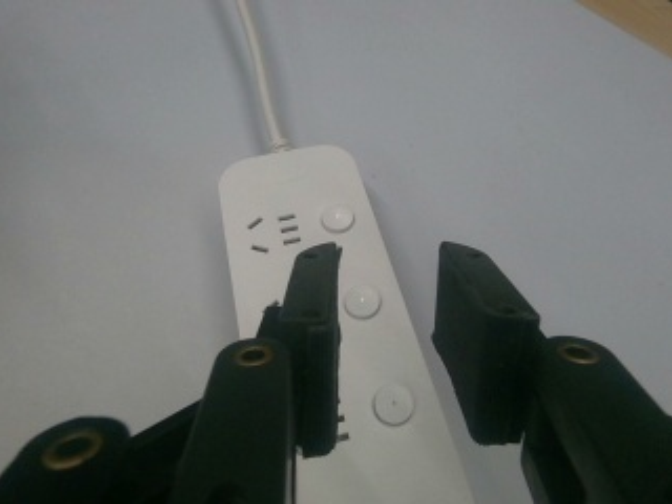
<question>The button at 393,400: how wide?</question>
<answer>1.4 cm</answer>
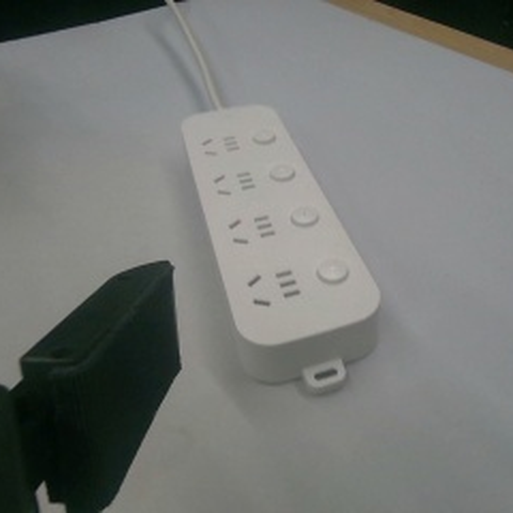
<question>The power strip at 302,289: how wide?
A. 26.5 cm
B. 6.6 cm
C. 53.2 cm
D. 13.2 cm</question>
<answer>B</answer>
